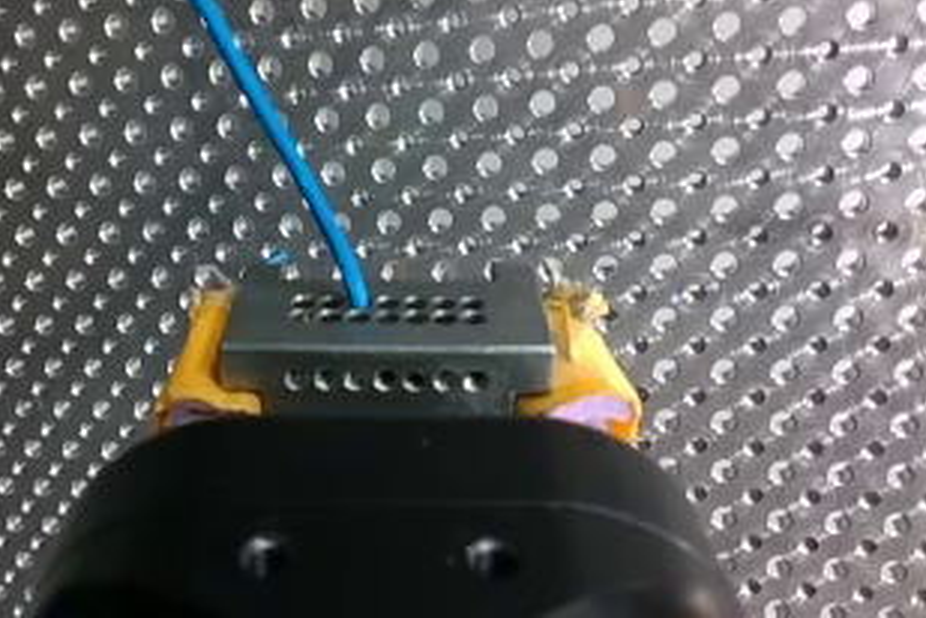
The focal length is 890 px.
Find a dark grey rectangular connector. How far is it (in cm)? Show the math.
Pixel: (445, 352)
Edge pixels: (222, 344), (549, 340)
Apparent size = √((549 - 222)² + (344 - 340)²) = 327 px
True size ≈ 4.2 cm
Distance from the camera = focal length · true size / apparent size = 890 · 4.2 / 327 = 11.4 cm
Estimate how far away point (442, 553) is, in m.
0.073
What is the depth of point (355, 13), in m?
0.320
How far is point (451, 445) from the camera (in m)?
0.085
